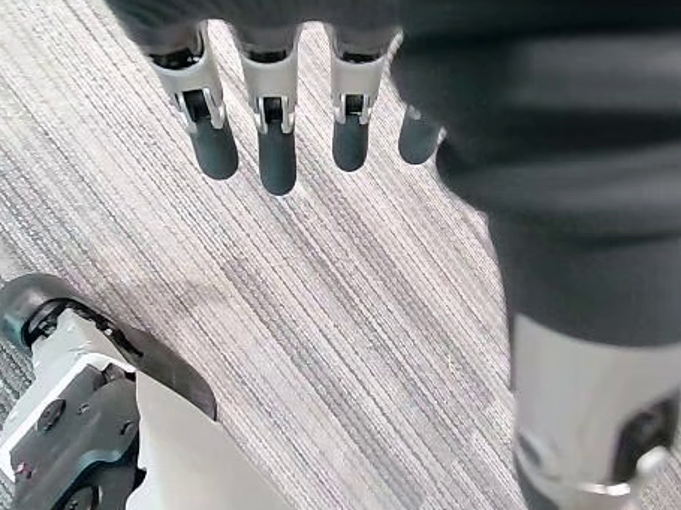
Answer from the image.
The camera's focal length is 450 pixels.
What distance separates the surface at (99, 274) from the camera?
38.3 cm.
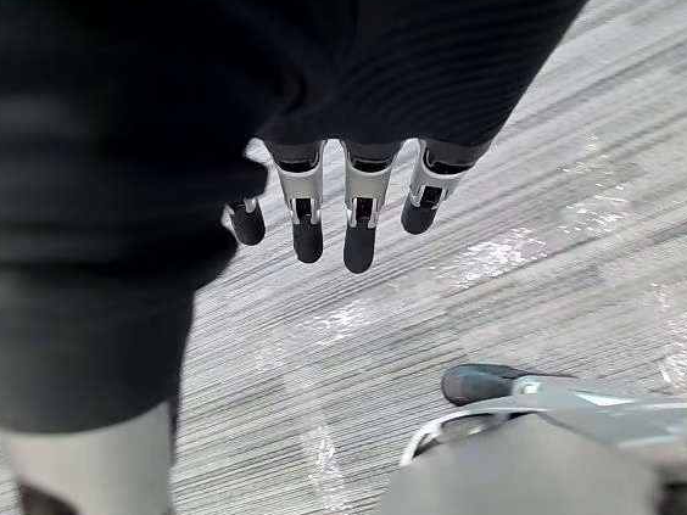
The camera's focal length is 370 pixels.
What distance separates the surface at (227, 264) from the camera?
6.1 cm.
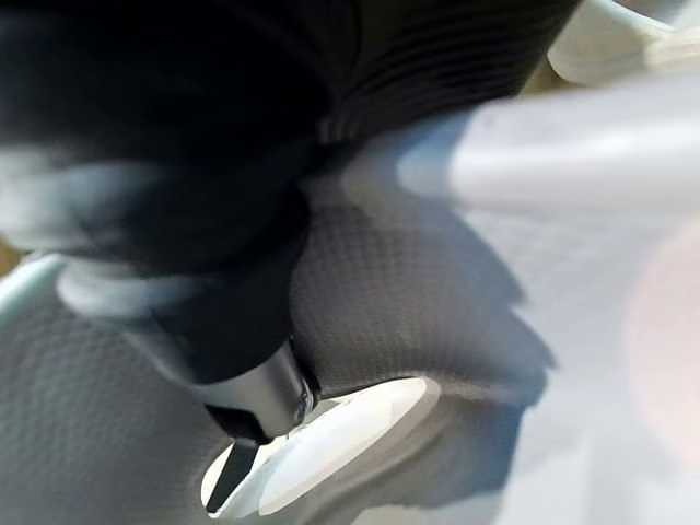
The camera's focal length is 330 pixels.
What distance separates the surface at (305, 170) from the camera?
5.7 cm.
